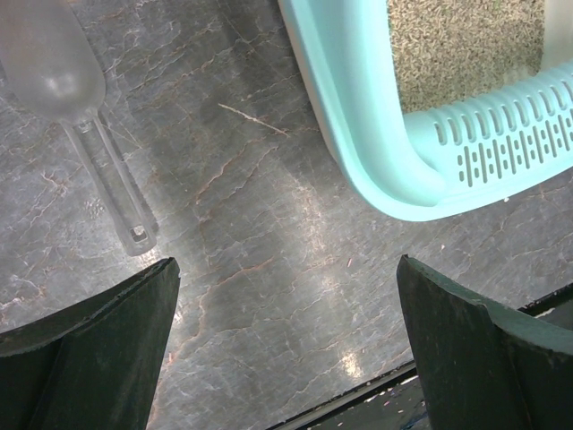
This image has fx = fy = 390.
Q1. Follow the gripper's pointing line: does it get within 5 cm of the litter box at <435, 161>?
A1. no

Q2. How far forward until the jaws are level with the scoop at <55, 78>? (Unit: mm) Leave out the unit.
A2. 156

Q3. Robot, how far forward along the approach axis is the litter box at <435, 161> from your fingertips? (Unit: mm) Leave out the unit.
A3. 132

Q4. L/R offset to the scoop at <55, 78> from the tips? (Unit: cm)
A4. 15.7 left

